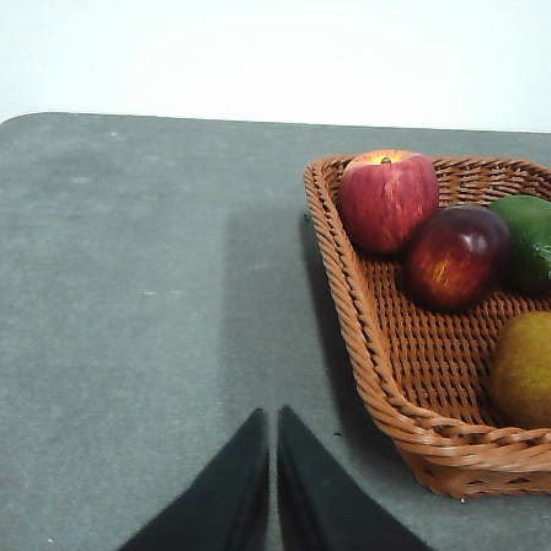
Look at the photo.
Query: What's the minimum gripper opening that fits around the dark purple fruit seen at x=454, y=255 (cm)? A rough figure will do.
Result: 6 centimetres
Query: If you measured straight from the green fruit seen at x=535, y=239 to the dark purple fruit seen at x=454, y=255 with a ruler, what would you get (cm)? A rough figure will do.
Result: 6 centimetres
Query: What distance separates the wicker basket from the camera (cm)? A rough figure will do.
Result: 21 centimetres
Query: What's the distance to the green fruit seen at x=535, y=239 from the camera position (cm)? A rough figure will do.
Result: 35 centimetres
